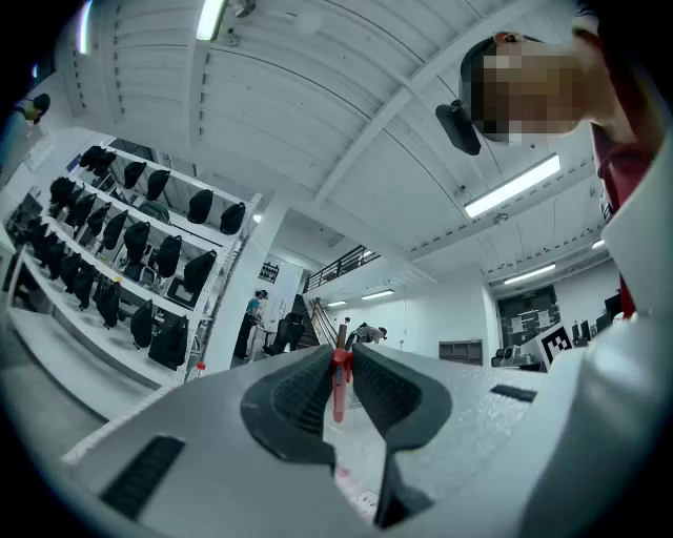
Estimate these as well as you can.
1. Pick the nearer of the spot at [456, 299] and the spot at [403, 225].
the spot at [403, 225]
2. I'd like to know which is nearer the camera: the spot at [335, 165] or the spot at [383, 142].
the spot at [383, 142]
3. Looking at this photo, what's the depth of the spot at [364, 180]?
1.82 m
